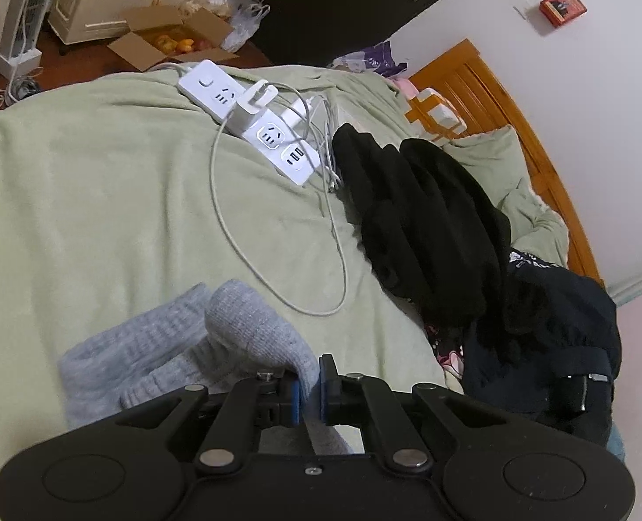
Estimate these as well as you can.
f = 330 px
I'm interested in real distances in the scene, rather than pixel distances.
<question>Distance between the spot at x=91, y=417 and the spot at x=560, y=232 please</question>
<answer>144 centimetres</answer>
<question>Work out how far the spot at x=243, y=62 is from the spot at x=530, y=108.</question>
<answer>139 centimetres</answer>
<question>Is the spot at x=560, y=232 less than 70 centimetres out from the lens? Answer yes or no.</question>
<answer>no</answer>
